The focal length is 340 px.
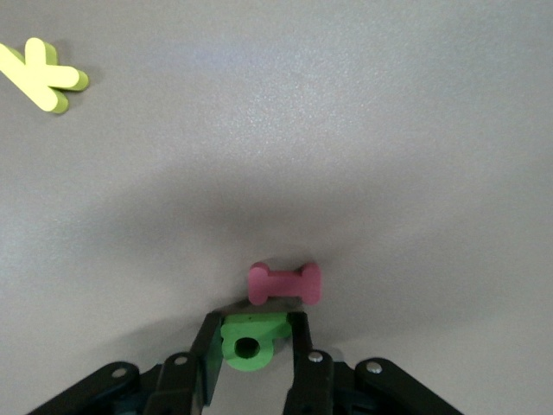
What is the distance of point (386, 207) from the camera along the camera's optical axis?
0.149 meters

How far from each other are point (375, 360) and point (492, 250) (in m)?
0.083

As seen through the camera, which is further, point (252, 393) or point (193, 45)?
point (252, 393)

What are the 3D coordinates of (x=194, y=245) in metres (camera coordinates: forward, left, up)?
(0.152, 0.038, -0.017)

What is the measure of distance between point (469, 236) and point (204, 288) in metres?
0.123

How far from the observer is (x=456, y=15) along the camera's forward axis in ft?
0.450

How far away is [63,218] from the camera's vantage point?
0.150 m

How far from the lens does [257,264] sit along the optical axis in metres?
0.151

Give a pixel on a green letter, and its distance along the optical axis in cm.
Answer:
(251, 338), 15.9 cm

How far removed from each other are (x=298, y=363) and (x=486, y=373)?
10.7cm

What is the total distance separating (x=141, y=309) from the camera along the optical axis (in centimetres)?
15.6

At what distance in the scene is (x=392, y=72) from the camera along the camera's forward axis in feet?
0.461

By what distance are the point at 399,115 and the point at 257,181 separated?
0.222 ft

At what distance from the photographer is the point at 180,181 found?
14.8 centimetres

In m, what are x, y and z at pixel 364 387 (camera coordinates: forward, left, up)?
(0.104, -0.027, -0.056)

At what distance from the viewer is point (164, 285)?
0.506ft
